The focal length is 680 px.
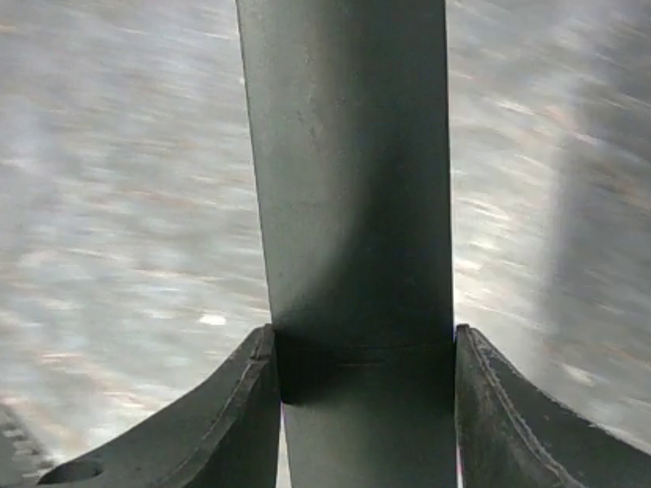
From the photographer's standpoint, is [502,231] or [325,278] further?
[502,231]

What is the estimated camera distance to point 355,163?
12.6 cm

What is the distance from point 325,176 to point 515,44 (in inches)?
4.40

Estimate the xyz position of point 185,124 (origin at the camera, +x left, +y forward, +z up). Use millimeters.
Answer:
(58, 291, 50)

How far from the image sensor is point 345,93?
0.123 m

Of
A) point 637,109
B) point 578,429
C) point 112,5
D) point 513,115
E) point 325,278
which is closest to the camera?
point 578,429

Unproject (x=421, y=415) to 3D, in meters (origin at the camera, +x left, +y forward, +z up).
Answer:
(-0.020, 0.140, -0.036)

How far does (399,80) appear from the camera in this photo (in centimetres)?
12.2

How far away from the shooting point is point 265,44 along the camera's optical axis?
12.5cm

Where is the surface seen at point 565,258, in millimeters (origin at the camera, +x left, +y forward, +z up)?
(-73, 201, -4)

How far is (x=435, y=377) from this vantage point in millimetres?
139

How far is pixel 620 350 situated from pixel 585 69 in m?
0.083

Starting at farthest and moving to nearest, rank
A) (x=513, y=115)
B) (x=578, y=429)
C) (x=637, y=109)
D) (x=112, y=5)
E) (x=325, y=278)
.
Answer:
(x=112, y=5) → (x=513, y=115) → (x=637, y=109) → (x=325, y=278) → (x=578, y=429)

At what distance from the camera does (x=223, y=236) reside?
28.0 cm

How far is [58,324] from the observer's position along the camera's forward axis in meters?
0.345

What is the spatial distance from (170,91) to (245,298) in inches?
3.76

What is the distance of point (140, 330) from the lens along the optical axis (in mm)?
311

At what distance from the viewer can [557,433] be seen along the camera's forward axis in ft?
0.277

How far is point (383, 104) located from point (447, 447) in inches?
2.93

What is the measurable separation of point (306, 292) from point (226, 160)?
15.3 cm

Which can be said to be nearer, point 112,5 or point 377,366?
point 377,366

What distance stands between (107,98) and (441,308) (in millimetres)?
235

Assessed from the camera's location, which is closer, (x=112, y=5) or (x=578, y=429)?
(x=578, y=429)
